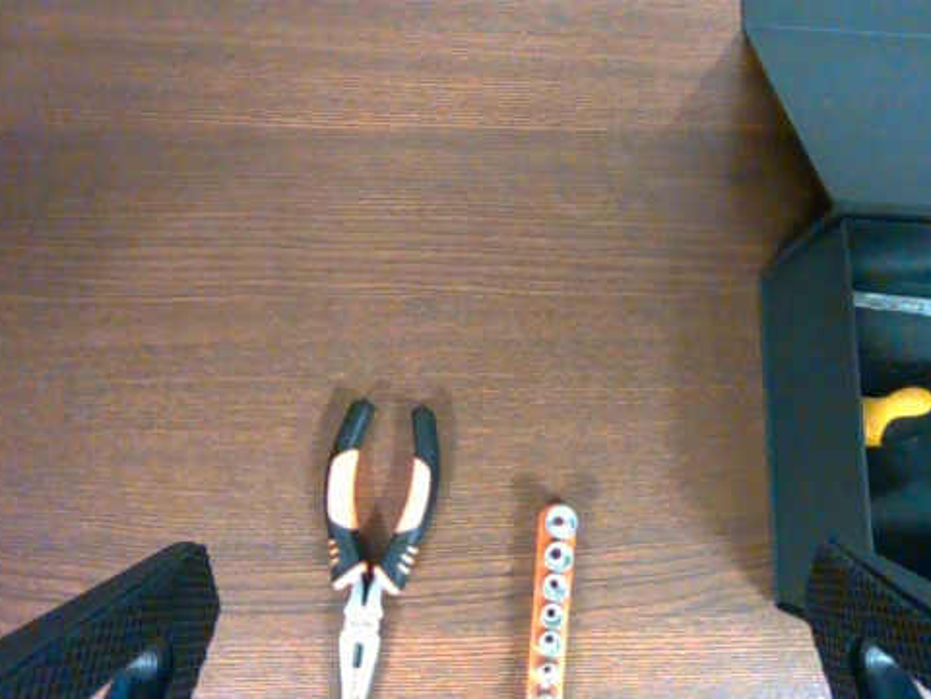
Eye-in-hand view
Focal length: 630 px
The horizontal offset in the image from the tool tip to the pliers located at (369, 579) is 7.1 cm to the left.
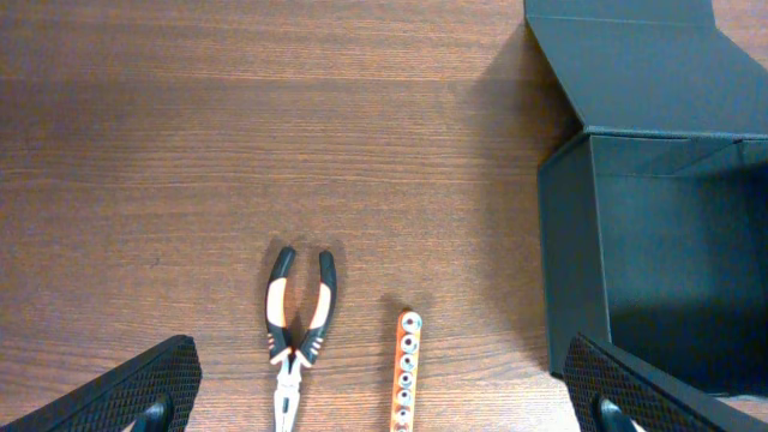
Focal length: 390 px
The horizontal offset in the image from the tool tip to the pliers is 6.5 cm to the left.
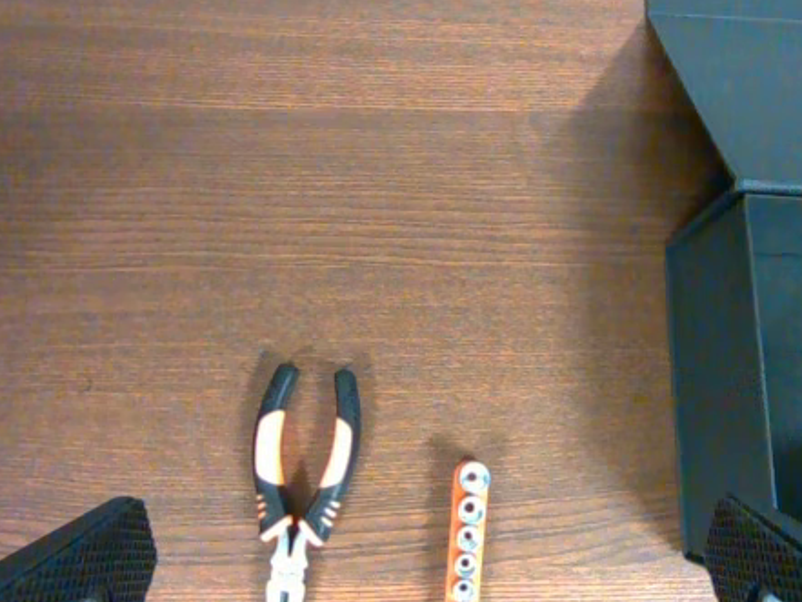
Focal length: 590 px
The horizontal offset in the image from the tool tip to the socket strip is 2.0 cm to the right.
